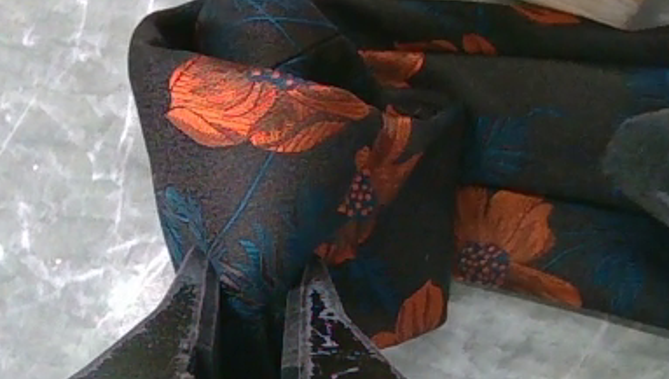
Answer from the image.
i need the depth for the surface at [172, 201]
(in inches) 4.9 in
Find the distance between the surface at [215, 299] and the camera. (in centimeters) 11.3 cm
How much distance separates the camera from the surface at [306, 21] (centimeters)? 14.5 cm
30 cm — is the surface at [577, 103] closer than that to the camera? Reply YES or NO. YES
